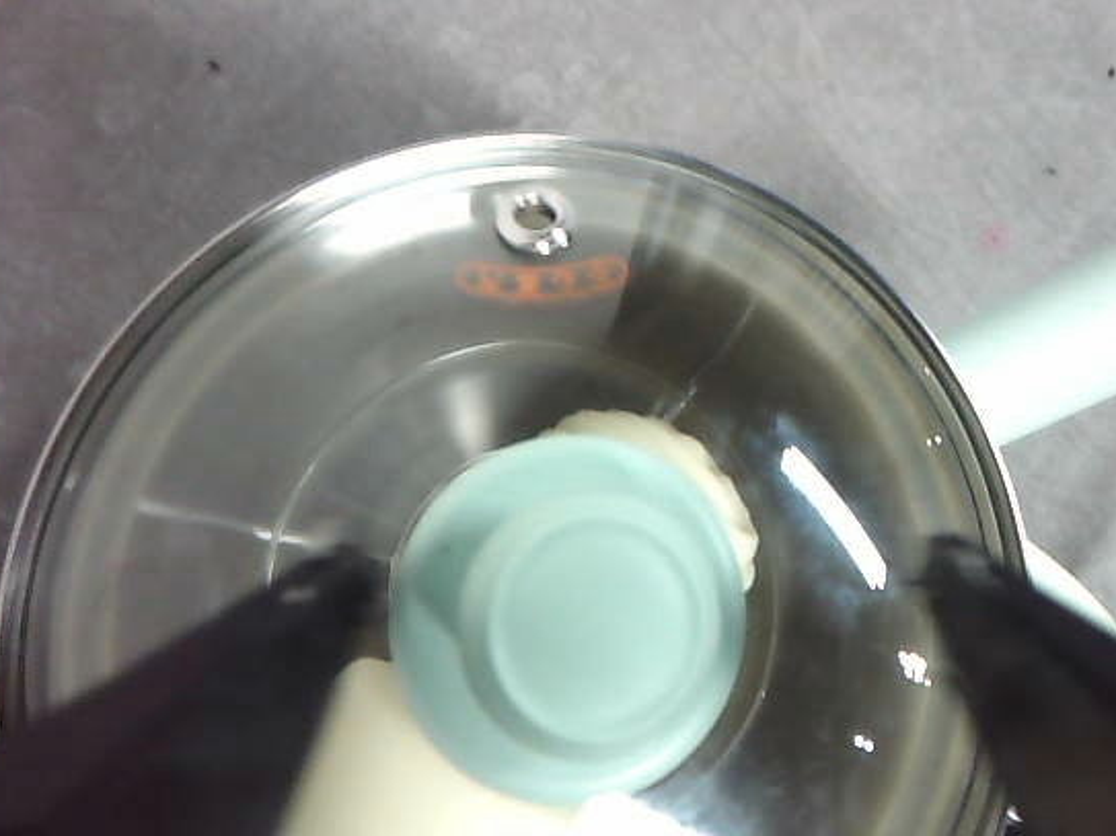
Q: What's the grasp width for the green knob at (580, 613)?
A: Approximately 4.7 cm
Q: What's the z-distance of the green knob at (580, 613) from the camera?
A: Approximately 10.5 cm
